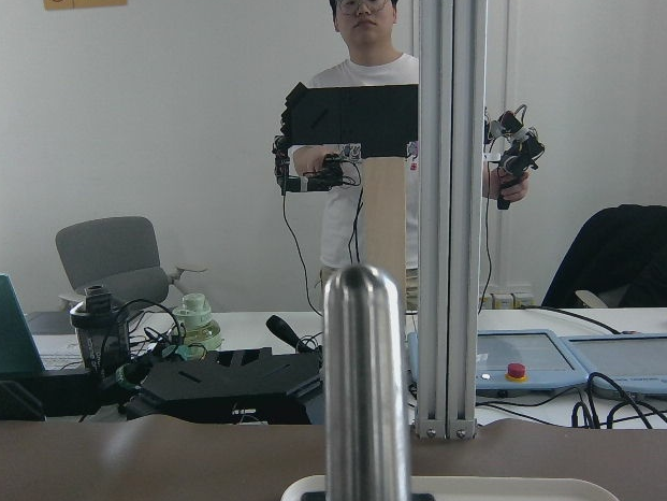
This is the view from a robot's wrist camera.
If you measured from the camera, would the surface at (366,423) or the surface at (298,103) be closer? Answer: the surface at (366,423)
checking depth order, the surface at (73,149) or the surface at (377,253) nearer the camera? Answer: the surface at (377,253)
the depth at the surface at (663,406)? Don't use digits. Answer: seventy-eight centimetres
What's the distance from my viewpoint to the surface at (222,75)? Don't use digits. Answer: two hundred forty centimetres
